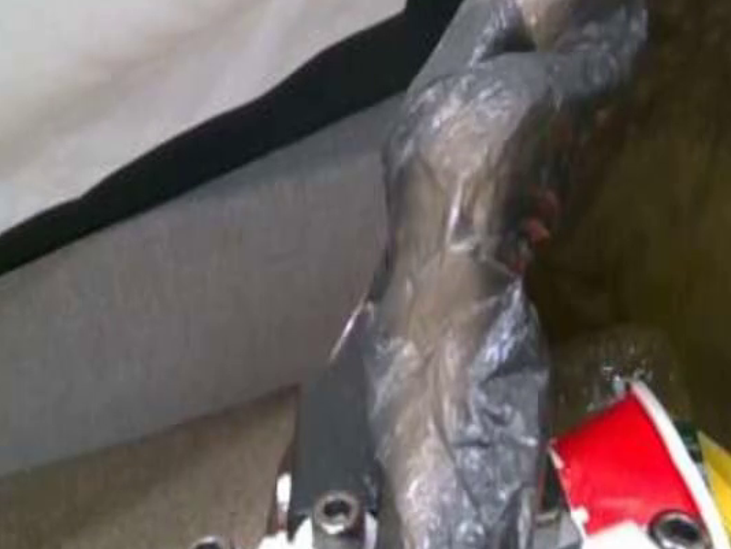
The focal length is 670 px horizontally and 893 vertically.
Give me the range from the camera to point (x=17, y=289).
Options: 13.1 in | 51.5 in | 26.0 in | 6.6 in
13.1 in
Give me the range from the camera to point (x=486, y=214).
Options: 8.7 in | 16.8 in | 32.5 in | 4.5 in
4.5 in
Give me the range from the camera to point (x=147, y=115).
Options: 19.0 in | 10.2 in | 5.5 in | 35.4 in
10.2 in
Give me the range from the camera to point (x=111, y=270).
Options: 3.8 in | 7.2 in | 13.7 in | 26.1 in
13.7 in
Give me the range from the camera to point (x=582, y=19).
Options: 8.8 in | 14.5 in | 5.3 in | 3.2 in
5.3 in
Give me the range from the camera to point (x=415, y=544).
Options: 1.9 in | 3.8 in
3.8 in
